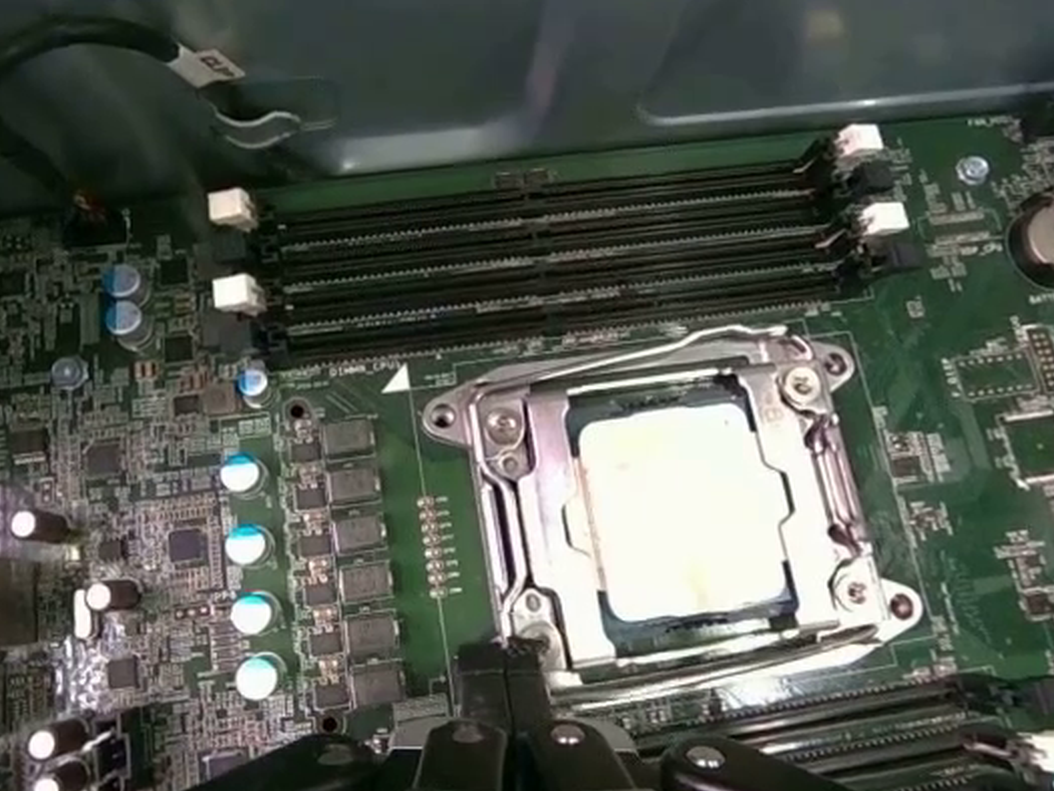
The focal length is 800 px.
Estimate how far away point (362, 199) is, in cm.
19.3
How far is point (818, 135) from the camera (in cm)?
20.4
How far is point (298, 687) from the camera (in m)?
0.164
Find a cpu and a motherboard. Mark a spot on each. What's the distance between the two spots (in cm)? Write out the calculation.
Cpu: pixel (689, 510), depth ≈ 17.0 cm
Motherboard: pixel (115, 486), depth ≈ 17.2 cm
Difference in the image plane ≈ 12.4 cm
Depth difference = 17.2 - 17.0 = 0.2 cm
Distance = sqrt(difference in the image plane^2 + depth difference^2) = sqrt(12.4^2 + 0.2^2) = 12.4 cm
